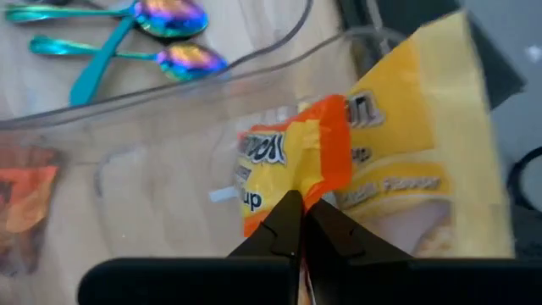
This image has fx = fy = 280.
- closer one (the surface at (378,166), the surface at (199,56)): The surface at (378,166).
- sensor-to-surface at (478,137) distance: 9.3 centimetres.
- the surface at (204,110) camera depth: 23.3 centimetres.
- camera-to-surface at (141,30) distance: 22.6 centimetres.
- true distance the surface at (199,56) to the surface at (378,166): 16.6 centimetres.
- the surface at (193,245) z distance from camera: 23.6 centimetres.
